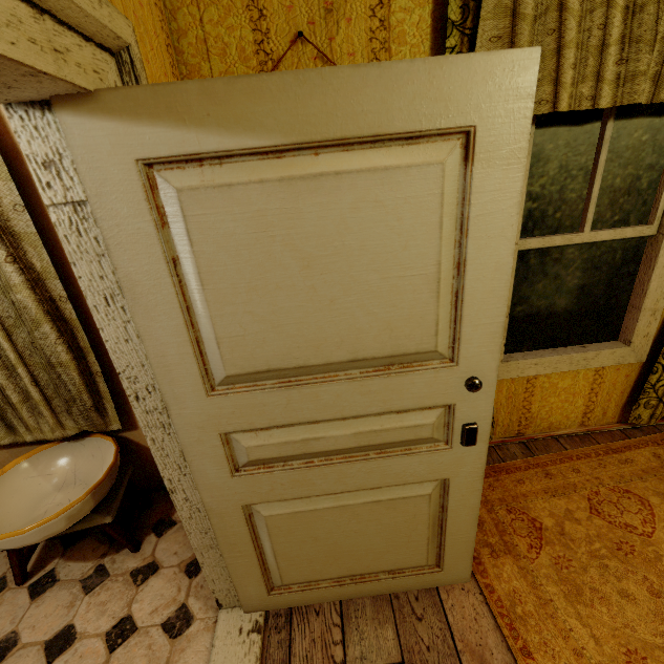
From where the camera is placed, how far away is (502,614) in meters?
1.54

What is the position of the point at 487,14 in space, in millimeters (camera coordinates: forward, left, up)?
(1280, -593, 1213)

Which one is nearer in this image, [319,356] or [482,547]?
[319,356]

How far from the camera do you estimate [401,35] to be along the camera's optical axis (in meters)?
1.42

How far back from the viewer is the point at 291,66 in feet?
4.73

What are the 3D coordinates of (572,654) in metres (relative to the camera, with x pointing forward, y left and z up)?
(1.39, -1.00, -1.34)

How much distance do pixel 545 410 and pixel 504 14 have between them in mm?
2239

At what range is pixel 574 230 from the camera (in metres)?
1.93

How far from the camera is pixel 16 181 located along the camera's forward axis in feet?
5.07

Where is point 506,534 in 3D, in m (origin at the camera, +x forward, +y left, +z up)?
(1.86, -0.96, -1.12)

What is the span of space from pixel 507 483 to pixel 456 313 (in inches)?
65.9

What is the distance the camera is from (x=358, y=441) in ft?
4.01

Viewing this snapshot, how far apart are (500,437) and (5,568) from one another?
3236 millimetres

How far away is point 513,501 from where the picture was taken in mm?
2029

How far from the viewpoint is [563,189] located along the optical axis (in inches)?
72.1

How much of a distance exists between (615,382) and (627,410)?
32cm

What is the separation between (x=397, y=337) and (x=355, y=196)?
17.1 inches

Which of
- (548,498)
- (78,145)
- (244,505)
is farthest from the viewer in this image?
(548,498)

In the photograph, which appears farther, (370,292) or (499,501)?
(499,501)

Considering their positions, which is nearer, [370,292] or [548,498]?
[370,292]

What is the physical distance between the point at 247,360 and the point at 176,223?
43 cm

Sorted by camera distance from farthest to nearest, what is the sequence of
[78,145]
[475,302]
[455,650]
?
[455,650] → [475,302] → [78,145]

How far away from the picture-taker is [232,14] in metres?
1.36
